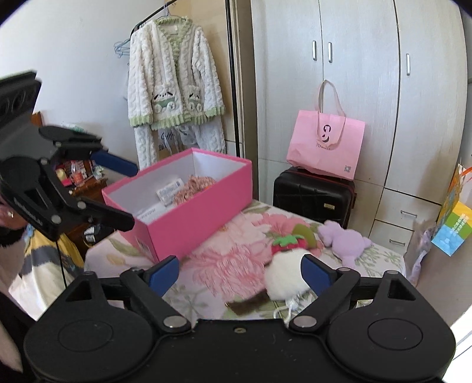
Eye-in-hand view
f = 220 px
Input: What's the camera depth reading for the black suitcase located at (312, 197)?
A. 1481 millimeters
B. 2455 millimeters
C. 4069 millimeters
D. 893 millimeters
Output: D
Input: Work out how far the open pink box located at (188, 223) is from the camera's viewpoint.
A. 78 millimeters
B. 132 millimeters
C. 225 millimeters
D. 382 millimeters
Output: D
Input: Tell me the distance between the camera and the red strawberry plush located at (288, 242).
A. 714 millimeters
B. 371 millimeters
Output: B
